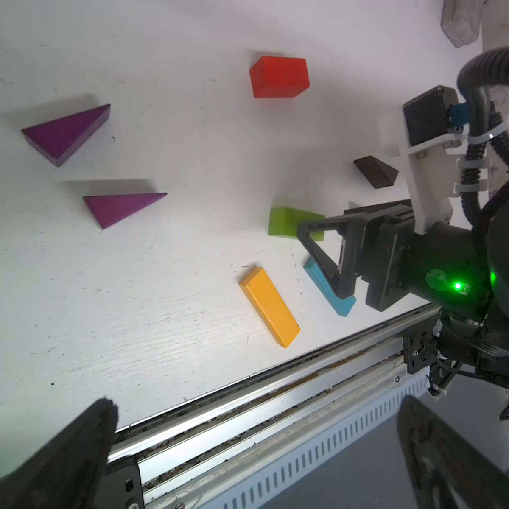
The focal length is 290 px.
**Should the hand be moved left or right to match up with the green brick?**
right

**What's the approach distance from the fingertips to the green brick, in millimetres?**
238

